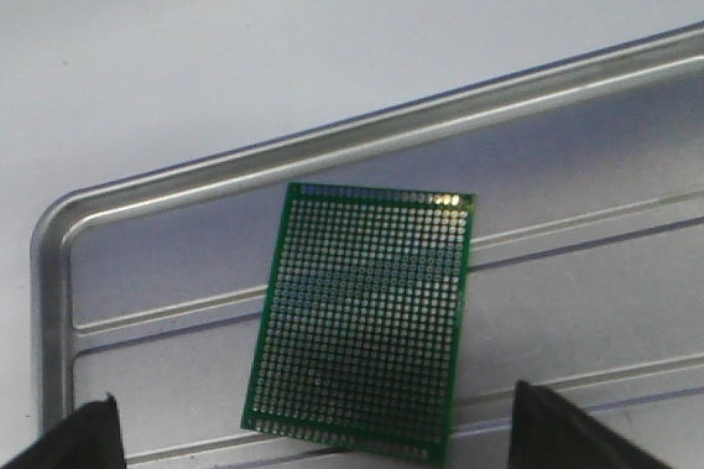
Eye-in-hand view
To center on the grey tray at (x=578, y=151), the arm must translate right.
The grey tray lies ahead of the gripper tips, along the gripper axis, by 90 mm.
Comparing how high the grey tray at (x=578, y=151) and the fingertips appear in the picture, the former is higher.
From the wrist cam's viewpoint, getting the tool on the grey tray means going up.
